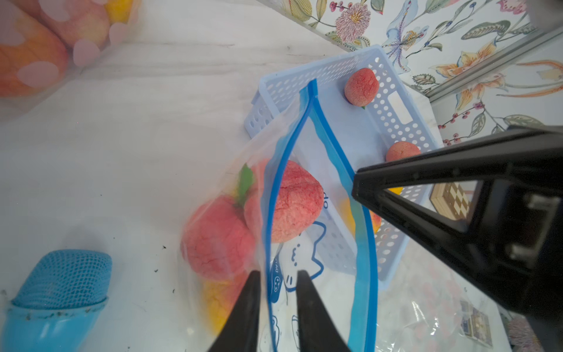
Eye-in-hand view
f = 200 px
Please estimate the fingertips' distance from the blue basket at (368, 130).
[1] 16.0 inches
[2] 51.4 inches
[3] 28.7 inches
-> [1]
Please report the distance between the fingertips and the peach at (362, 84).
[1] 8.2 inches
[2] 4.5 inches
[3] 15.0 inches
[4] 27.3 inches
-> [3]
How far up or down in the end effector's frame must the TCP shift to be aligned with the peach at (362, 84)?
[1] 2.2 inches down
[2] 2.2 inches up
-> [2]
